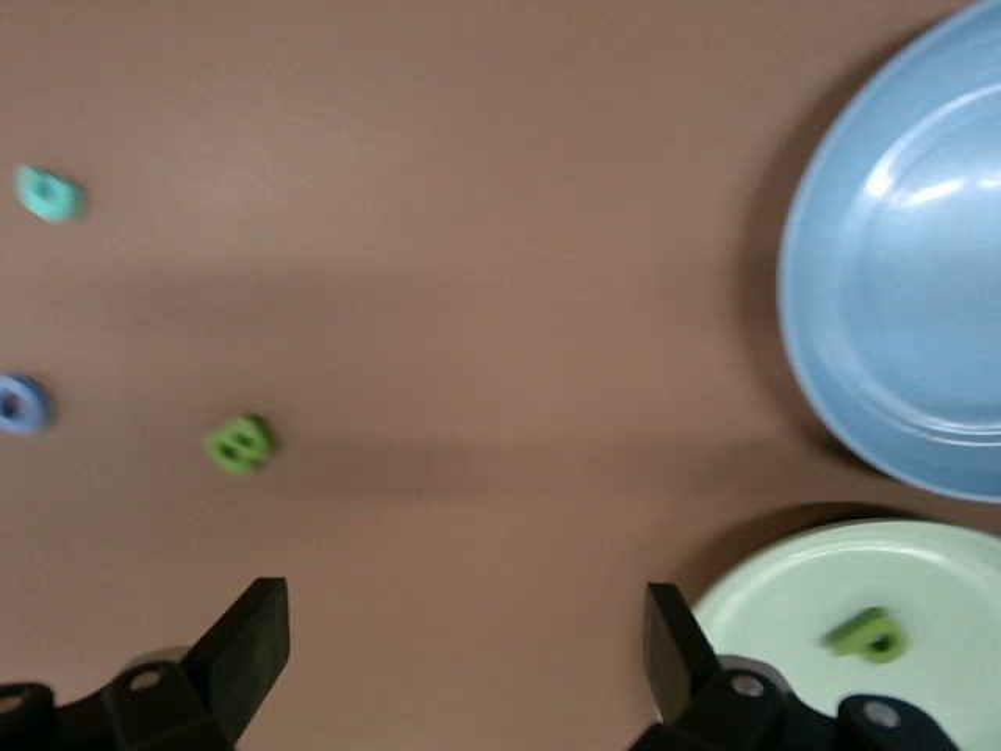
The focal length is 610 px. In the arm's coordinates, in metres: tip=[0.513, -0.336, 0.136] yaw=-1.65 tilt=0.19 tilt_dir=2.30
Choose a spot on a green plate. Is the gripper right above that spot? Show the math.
Green plate: at (776, 610)
Where the gripper would land: (520, 448)
Gap right in the picture ≈ 0.124 m
Gap up in the picture ≈ -0.079 m
Picture right, in the arm's axes = (cos(yaw), sin(yaw)) = (cos(-1.65), sin(-1.65)) = (-0.079, -0.997)
Picture up, in the arm's axes = (-sin(yaw), cos(yaw)) = (0.997, -0.079)
Move = gap right × picture right + gap up × picture up = 0.124 × (-0.079, -0.997) + (-0.079) × (0.997, -0.079) = (-0.089, -0.117) m
Target = tip + move = (0.513, -0.336) + (-0.089, -0.117) = (0.424, -0.453) m
Distance to move = √((-0.089)² + (-0.117)²) = 0.147 m
Lined up (within 0.02 m)? 0.147 ≥ 0.02, so no
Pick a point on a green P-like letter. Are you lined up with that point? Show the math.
Green P-like letter: at (873, 637)
Where the gripper would land: (520, 448)
Gap right in the picture ≈ 0.166 m
Gap up in the picture ≈ -0.087 m
Picture right, in the arm's axes = (cos(yaw), sin(yaw)) = (cos(-1.65), sin(-1.65)) = (-0.079, -0.997)
Picture up, in the arm's axes = (-sin(yaw), cos(yaw)) = (0.997, -0.079)
Move = gap right × picture right + gap up × picture up = 0.166 × (-0.079, -0.997) + (-0.087) × (0.997, -0.079) = (-0.100, -0.159) m
Target = tip + move = (0.513, -0.336) + (-0.100, -0.159) = (0.413, -0.495) m
Distance to move = √((-0.100)² + (-0.159)²) = 0.188 m
Lined up (within 0.02 m)? 0.188 ≥ 0.02, so no
